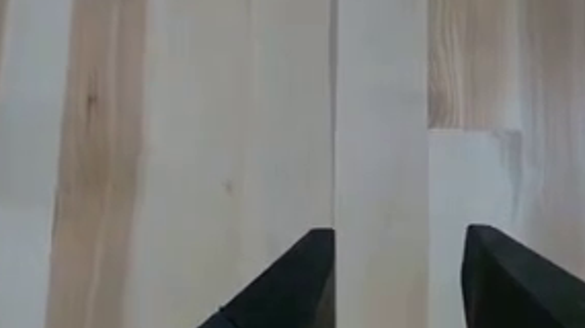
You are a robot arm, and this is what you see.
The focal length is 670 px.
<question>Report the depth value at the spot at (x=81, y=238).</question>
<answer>12.7 inches</answer>
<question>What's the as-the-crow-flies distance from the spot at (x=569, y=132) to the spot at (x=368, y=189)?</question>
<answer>3.9 inches</answer>
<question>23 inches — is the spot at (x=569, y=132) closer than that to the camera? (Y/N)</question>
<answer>Y</answer>
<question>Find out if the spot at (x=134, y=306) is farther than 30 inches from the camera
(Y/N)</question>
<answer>N</answer>
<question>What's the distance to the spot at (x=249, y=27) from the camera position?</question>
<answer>12.9 inches</answer>
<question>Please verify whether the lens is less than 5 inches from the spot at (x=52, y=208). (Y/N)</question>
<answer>N</answer>
